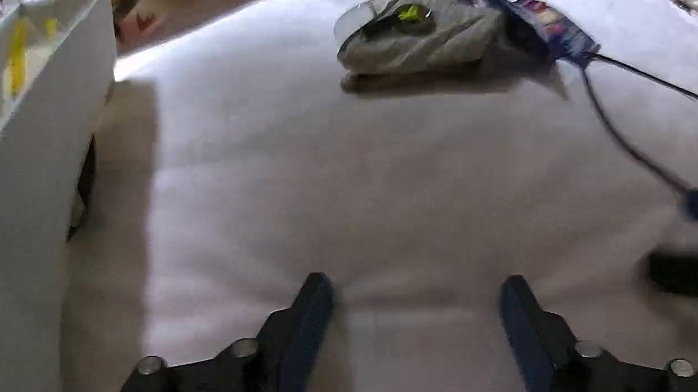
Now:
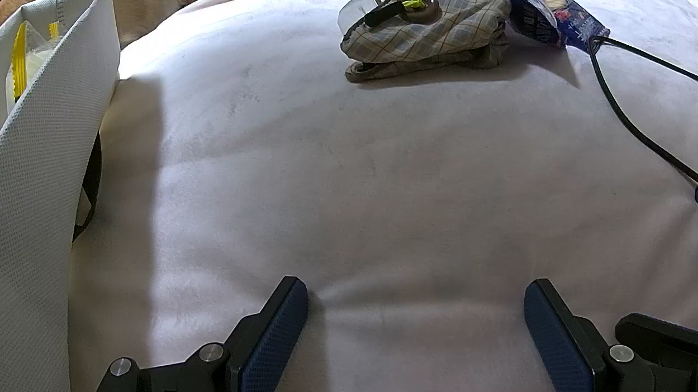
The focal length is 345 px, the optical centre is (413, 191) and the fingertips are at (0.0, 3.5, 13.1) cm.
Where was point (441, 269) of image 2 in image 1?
[435, 276]
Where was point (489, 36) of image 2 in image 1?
[482, 49]
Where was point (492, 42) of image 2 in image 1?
[485, 55]
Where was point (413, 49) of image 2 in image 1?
[408, 61]
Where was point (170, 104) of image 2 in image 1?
[165, 107]
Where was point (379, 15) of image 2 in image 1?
[376, 27]
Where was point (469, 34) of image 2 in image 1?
[463, 47]
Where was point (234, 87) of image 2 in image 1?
[231, 93]
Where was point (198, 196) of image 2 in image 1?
[194, 201]
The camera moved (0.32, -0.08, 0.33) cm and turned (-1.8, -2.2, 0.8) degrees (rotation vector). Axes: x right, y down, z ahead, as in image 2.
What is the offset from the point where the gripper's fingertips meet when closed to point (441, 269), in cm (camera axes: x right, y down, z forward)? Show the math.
In image 1: (435, 276)
Lens distortion: small
Without the rotation = (435, 276) rotated by (1.8, 2.2, -0.8) degrees = (449, 264)
Shift in x = 449 − 441 = 8 px, too small to triangulate
Estimated depth ≈ 11.8 cm
Right of the camera = (x − centre x) × depth ÷ focal length = (441 − 413) × 11.8 ÷ 345 = 1.0 cm
Down from the camera = (y − centre y) × depth ÷ focal length = (269 − 191) × 11.8 ÷ 345 = 2.7 cm
From the fingertips = (right, down, depth) − fingertips = (1.0, 2.7, 11.8) − (0.0, 3.5, 13.1) = (1.0, -0.8, -1.3) cm
Is that point where the fingertips would close? maybe
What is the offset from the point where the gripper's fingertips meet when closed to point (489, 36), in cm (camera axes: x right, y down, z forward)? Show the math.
In image 1: (482, 49)
Lens distortion: too large to triangulate
Estimated depth ≈ 16.6 cm
Right of the camera ≈ 4.0 cm
Down from the camera ≈ -8.2 cm
From the fingertips = (right, down, depth) − fingertips = (4.0, -8.2, 16.6) − (0.0, 3.5, 13.1) = (4.0, -11.7, 3.5) cm
Is that point where the fingertips would close? no
